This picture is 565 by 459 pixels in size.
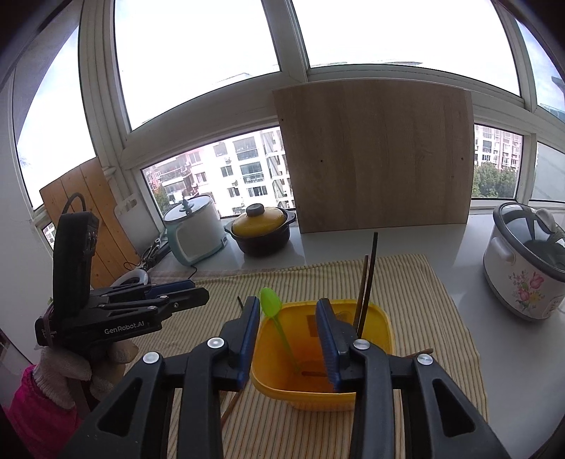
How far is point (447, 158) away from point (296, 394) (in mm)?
630

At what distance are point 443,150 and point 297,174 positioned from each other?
0.42 meters

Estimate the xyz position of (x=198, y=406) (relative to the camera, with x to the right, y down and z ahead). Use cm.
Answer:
(-2.5, 4.7, 4.6)

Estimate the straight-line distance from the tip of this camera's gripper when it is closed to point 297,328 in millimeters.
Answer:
159

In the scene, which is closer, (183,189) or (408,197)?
(408,197)

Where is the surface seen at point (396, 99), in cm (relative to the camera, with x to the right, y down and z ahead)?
(27.4, -35.5, 39.0)

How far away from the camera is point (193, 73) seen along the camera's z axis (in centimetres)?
46.4

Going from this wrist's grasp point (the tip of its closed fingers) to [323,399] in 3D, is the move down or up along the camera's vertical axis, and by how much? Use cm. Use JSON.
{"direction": "down", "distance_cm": 9.7}

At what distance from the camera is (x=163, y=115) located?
52.4cm

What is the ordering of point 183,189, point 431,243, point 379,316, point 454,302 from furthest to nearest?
point 183,189
point 431,243
point 454,302
point 379,316

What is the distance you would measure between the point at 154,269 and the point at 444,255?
87.1 cm

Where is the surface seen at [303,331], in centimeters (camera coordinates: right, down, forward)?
(2.6, 11.6, 27.5)

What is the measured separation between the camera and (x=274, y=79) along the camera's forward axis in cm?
44.0

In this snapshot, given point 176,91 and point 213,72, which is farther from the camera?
point 176,91

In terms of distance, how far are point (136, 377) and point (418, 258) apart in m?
0.53

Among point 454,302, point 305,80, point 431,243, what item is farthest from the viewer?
point 431,243

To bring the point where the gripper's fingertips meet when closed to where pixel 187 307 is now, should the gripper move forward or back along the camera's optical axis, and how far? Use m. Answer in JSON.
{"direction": "forward", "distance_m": 0.054}

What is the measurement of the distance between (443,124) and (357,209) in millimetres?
358

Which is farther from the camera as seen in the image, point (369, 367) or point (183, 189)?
point (183, 189)

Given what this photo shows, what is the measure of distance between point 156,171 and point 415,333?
37.04 inches

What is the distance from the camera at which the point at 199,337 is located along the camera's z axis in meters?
0.39

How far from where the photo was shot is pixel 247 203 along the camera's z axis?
29.24 inches

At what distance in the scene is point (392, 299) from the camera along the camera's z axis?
37.5 cm

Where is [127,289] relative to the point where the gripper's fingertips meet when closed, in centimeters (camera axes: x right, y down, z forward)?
(-16.6, 1.0, 5.3)

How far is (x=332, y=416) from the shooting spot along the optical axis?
0.756 feet

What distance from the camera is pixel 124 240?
2.132ft

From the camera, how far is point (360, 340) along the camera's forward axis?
0.08 m
